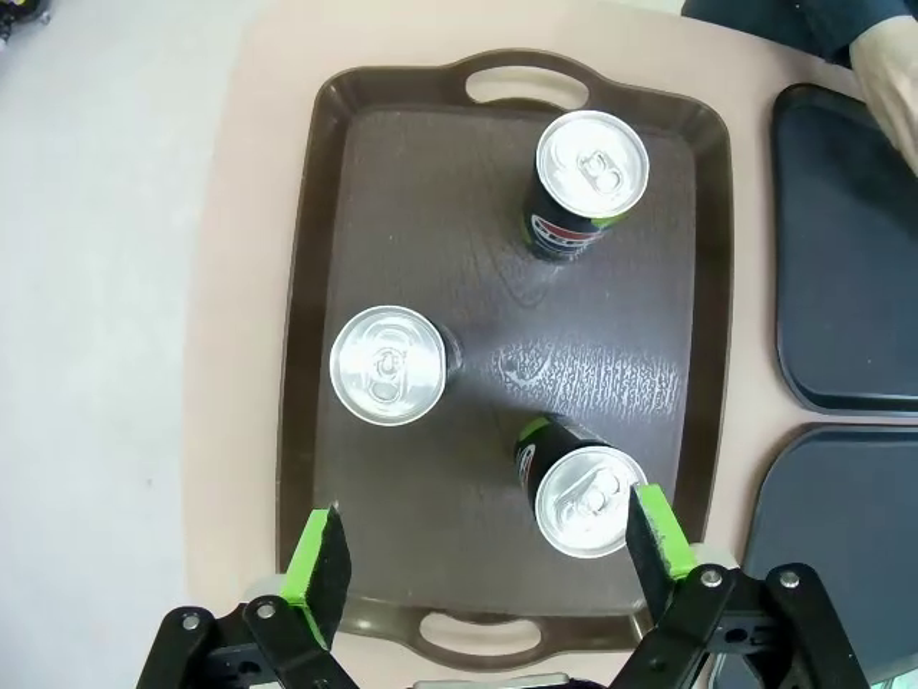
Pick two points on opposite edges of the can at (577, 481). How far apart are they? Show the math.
Physical size ≈ 4.9 cm
Endpoints: (545, 535), (602, 440)
Apparent size = √((602 − 545)² + (535 − 440)²) = 111 px
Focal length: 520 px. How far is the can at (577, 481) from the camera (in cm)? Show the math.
Depth = focal length × physical size ÷ apparent size = 520 × 4.9 ÷ 111 = 23.0 cm
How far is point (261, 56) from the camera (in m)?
0.33
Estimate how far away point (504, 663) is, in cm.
31.7
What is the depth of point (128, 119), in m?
0.34
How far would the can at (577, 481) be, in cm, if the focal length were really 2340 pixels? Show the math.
Depth = focal length × physical size ÷ apparent size = 2340 × 4.9 ÷ 111 = 103.3 cm
